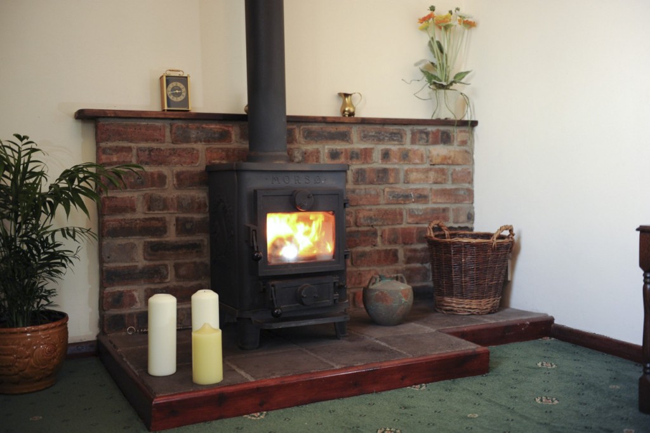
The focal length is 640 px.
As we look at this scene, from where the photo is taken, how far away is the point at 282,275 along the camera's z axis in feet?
7.97

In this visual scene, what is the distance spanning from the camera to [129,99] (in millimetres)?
2742

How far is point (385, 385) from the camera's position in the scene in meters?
2.18

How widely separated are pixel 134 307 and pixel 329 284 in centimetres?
84

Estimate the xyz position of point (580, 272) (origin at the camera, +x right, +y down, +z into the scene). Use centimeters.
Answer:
(110, 24, 276)

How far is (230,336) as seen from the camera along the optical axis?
8.55 feet

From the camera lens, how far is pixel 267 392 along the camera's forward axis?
1999 mm

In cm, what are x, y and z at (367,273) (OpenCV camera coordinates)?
(21, 28, 314)

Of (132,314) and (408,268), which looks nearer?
(132,314)

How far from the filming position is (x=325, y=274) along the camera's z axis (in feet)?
8.34

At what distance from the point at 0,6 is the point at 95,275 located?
1138mm

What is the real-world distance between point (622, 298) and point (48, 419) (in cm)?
216

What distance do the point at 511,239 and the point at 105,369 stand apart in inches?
72.5

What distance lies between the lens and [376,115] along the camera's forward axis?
10.7ft

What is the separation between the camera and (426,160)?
3.26 metres

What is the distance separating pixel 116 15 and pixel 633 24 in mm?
2107

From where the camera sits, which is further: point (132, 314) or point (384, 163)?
point (384, 163)

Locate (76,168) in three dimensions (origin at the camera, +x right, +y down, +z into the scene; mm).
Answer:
(-897, -173, 2311)

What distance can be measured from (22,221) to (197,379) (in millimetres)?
874

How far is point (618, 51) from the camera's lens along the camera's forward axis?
2576 millimetres
